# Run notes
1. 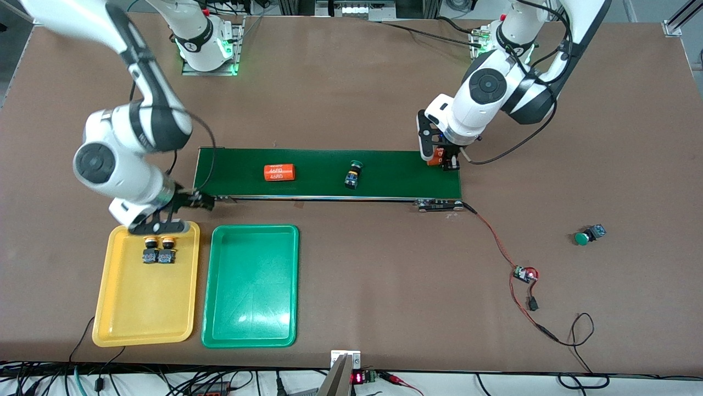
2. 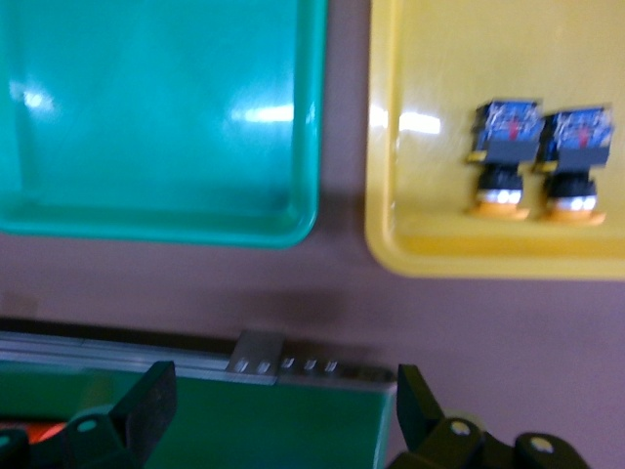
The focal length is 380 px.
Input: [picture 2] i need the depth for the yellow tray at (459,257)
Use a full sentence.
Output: Measured from the camera, the yellow tray at (459,257) is 27 cm away.
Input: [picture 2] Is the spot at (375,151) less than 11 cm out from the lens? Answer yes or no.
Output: no
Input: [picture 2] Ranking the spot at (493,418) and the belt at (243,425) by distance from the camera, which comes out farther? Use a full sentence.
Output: Between the belt at (243,425) and the spot at (493,418), the one that lies farther from the camera is the spot at (493,418).
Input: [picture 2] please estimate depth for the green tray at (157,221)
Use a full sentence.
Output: The green tray at (157,221) has a depth from the camera of 28 cm.
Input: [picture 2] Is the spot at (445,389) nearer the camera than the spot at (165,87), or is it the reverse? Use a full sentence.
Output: Checking the spot at (445,389) against the spot at (165,87), the one with less depth is the spot at (165,87).
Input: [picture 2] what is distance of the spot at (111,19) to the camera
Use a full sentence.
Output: The camera sees the spot at (111,19) at a depth of 27 cm.
